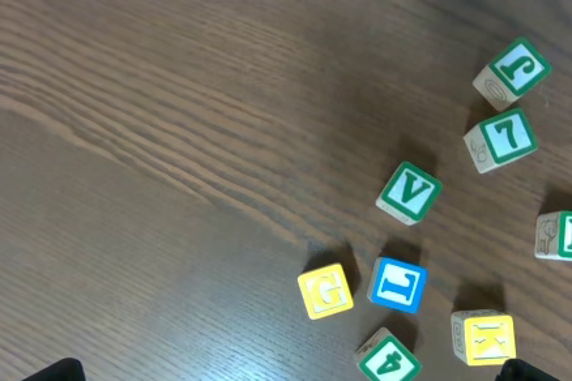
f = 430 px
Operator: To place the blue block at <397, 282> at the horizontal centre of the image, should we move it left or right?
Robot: Left
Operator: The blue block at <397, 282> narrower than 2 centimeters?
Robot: Nope
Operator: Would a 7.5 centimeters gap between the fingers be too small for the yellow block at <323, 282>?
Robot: Nope
